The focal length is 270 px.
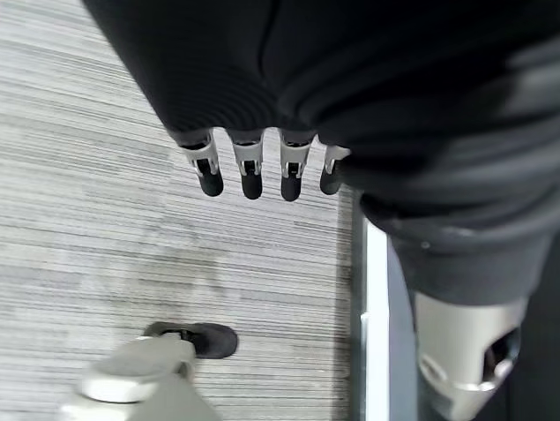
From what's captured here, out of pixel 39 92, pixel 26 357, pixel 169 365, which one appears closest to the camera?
pixel 169 365

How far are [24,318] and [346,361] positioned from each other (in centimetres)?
63.0

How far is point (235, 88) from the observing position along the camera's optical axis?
2.79 inches

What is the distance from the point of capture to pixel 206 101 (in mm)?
79

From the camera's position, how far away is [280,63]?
2.23 inches

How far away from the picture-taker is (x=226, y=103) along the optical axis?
0.078m

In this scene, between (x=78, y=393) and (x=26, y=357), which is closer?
(x=78, y=393)

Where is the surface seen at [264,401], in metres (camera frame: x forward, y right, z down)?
(0.543, -0.032, 0.391)

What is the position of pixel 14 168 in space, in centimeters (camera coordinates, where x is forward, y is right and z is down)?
(52.4, -49.3, -7.8)

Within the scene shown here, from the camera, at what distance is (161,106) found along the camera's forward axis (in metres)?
0.086

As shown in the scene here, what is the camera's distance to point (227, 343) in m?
0.548

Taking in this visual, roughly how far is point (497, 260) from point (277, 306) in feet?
1.905

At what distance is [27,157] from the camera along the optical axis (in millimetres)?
535

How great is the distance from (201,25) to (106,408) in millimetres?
274

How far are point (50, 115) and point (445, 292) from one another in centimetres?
73.2

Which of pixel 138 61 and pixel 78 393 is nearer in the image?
pixel 138 61

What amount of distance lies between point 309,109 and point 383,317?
1.708 feet

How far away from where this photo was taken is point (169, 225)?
0.575m

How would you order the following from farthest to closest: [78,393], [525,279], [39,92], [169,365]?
[39,92] > [169,365] > [78,393] > [525,279]

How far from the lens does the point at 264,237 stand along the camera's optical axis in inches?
24.58

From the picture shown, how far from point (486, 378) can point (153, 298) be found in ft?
1.841

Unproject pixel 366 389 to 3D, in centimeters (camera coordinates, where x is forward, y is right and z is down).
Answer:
(46.3, 15.2, 31.6)

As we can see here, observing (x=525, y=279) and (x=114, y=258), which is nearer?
(x=525, y=279)
